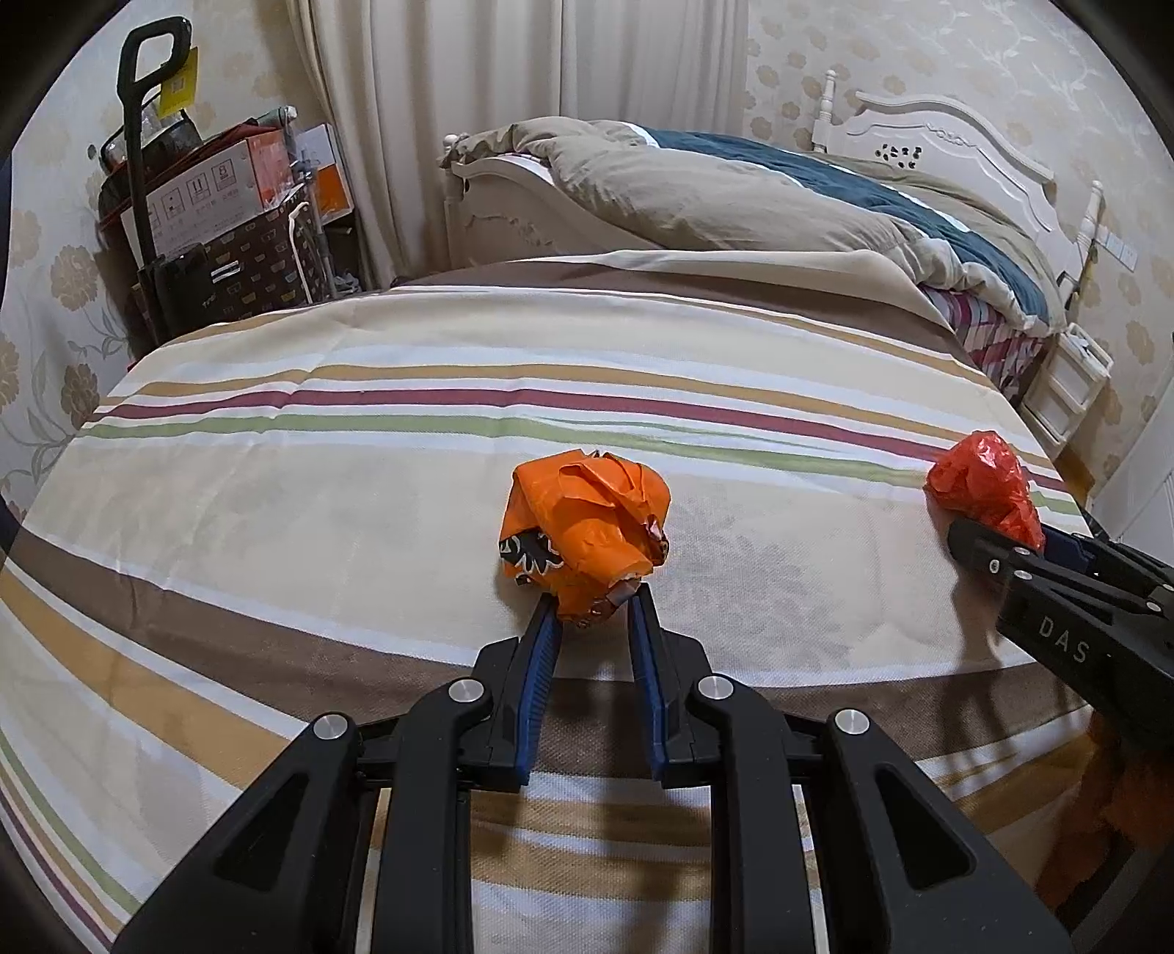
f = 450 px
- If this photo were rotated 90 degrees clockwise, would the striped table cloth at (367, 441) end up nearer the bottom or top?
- top
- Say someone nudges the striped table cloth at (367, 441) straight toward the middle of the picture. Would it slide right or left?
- right
